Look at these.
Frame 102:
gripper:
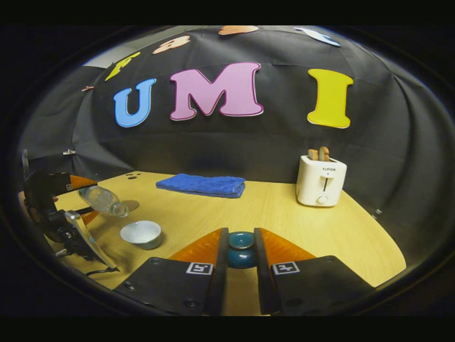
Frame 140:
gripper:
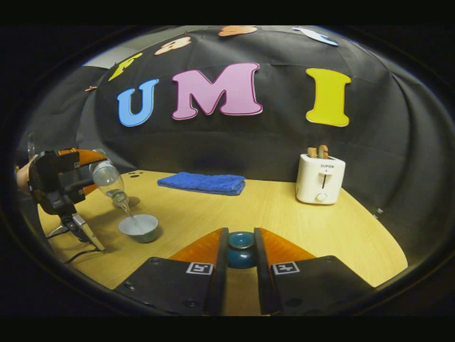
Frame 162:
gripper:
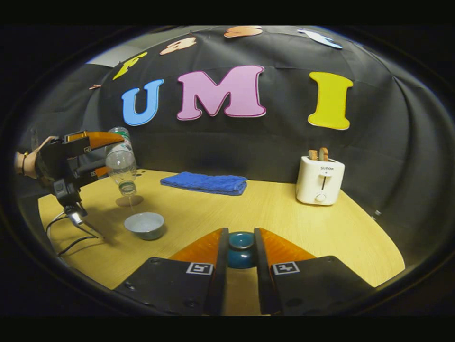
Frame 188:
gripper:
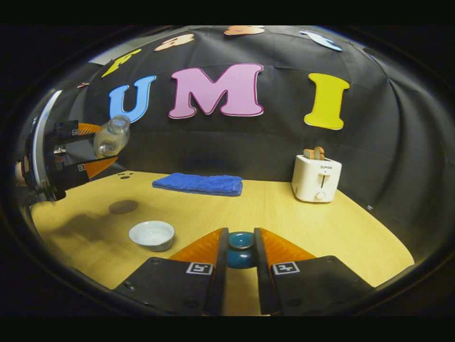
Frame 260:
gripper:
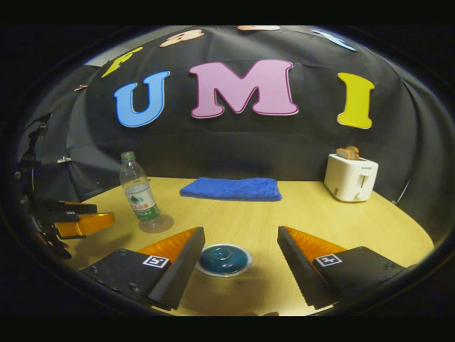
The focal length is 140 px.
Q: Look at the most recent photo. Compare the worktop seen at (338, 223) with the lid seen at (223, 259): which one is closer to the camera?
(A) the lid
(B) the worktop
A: A
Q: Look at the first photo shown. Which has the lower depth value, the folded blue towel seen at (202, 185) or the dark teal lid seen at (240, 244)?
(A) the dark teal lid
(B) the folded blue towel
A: A
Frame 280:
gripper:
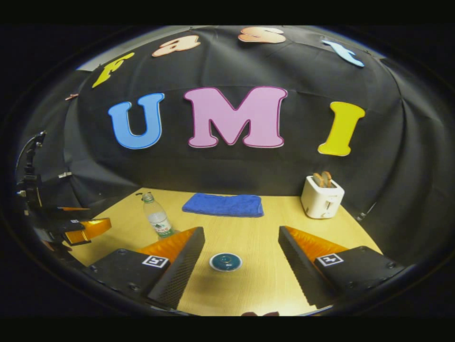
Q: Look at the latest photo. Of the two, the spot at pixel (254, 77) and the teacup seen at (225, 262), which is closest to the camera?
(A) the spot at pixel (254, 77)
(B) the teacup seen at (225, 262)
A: B
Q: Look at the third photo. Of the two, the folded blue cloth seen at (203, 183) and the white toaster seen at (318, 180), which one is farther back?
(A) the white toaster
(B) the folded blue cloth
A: B
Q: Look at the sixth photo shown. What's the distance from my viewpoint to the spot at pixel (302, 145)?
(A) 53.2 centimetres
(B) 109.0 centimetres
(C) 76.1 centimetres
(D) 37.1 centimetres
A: A
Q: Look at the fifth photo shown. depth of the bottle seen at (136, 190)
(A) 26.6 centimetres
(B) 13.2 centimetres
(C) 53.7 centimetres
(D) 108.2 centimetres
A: A
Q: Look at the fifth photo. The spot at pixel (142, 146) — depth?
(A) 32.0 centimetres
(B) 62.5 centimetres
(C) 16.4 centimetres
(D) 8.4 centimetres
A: B
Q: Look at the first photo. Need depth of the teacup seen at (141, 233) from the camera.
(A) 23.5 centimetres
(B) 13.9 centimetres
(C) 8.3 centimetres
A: A
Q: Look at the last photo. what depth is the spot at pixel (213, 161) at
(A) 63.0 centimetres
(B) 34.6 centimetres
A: A
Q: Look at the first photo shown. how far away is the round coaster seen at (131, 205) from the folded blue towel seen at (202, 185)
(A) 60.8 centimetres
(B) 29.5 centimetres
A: B
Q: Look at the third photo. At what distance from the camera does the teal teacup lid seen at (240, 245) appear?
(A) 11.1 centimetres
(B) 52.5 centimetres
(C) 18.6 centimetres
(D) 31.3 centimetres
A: A
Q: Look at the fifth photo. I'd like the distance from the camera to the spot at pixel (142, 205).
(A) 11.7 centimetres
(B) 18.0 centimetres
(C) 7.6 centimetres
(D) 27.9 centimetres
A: D
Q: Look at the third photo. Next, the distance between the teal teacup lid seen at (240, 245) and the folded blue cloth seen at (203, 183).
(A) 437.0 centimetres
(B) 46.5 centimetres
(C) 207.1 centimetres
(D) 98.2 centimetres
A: B
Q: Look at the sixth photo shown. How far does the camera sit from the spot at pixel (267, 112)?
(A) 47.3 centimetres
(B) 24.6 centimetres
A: A
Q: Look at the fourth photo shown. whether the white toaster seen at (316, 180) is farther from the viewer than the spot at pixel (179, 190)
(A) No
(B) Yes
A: A
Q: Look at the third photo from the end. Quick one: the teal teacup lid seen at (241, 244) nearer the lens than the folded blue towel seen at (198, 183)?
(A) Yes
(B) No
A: A
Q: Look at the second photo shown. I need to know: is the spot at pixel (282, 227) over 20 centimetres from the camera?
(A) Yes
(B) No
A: A
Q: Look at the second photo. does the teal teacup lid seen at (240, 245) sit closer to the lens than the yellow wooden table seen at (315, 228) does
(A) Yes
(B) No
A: A
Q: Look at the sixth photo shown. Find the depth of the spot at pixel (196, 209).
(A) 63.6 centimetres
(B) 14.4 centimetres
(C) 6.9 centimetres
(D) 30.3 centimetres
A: A
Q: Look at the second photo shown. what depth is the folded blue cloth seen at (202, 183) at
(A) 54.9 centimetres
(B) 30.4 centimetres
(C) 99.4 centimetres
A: A
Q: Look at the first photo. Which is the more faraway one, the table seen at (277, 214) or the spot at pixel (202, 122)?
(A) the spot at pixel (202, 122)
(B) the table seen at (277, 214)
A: A
